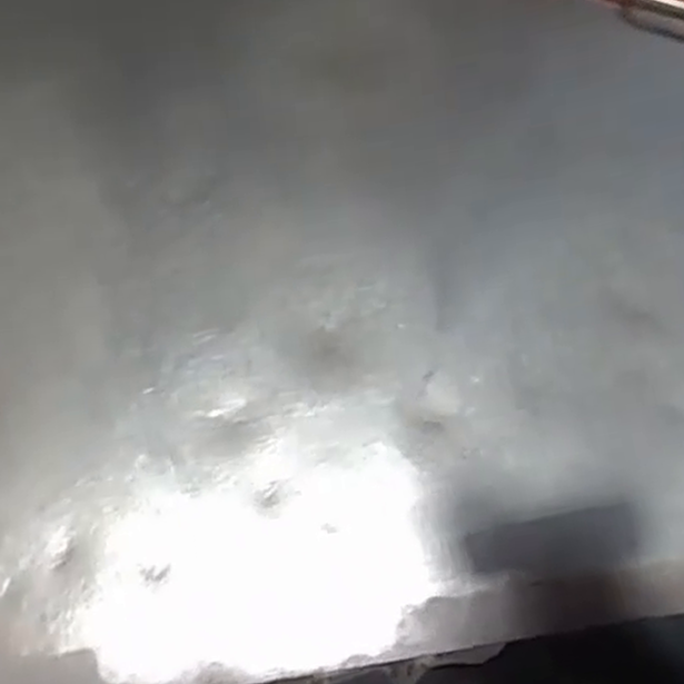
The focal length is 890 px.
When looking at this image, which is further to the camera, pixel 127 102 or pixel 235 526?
pixel 127 102

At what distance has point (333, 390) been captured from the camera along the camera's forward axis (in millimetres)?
529

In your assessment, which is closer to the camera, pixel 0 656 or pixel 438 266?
pixel 0 656

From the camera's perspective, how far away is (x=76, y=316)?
21.54 inches

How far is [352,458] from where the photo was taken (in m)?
0.516

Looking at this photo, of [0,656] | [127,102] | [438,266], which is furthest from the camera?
[127,102]

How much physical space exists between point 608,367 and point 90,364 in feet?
1.007

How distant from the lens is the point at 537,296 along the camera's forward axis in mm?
532

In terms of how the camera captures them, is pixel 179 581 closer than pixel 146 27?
Yes

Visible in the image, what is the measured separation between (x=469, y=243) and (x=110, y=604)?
292 millimetres

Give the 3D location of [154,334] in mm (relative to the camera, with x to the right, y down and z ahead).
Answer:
(-112, -5, 539)

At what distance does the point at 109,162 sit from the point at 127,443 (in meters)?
0.187

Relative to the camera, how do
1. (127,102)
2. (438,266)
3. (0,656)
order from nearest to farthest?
(0,656) < (438,266) < (127,102)

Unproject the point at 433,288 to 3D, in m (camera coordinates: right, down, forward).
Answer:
(0.055, -0.033, 0.538)

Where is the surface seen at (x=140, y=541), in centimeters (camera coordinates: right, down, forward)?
(-11.2, 11.1, 50.6)

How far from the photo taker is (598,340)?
52.7 centimetres

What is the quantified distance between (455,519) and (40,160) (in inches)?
13.86

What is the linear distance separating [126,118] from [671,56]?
14.45 inches

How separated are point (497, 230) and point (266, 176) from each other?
15.5 cm

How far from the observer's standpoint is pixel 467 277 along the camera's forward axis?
1.764 ft

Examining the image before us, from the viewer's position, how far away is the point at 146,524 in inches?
19.99

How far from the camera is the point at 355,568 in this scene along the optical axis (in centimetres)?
49.8

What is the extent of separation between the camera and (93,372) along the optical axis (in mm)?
535
